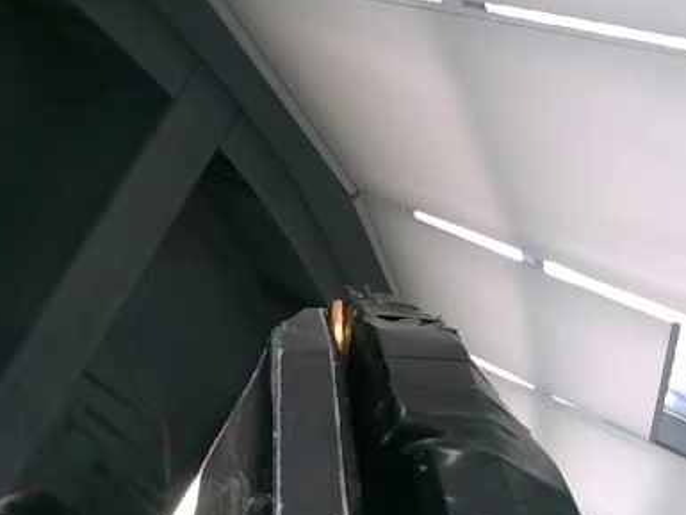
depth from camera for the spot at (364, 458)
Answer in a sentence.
I'd say 74mm.
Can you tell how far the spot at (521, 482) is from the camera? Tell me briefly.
Approximately 66mm.
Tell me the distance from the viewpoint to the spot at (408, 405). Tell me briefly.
About 72mm.
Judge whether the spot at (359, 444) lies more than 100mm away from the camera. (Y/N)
N
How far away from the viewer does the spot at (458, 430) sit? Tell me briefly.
Looks like 69mm.
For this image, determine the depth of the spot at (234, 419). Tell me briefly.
Approximately 74mm.
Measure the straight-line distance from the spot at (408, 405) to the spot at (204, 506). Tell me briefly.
About 22mm, straight-line.
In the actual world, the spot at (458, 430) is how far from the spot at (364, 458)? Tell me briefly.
Looks like 11mm.
